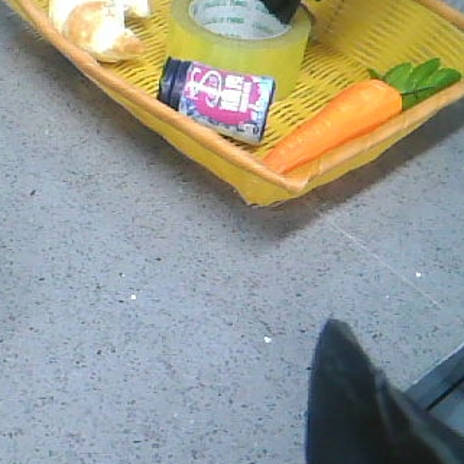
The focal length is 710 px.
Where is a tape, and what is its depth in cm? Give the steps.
Location: (262, 46)
Opposite edges: (173, 6), (301, 58)
Span in pixels = √((301 − 173)² + (58 − 6)²) = 138 px
Physical span ≈ 10.8 cm
Depth = focal length × physical span / span in pixels = 710 × 10.8 / 138 = 55.6 cm
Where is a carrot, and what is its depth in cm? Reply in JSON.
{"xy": [369, 101], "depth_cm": 50.3}
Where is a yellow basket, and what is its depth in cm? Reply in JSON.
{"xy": [377, 22], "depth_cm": 60.7}
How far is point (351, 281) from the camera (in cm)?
43.9
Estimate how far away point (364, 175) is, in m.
0.515
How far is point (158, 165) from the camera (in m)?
0.504
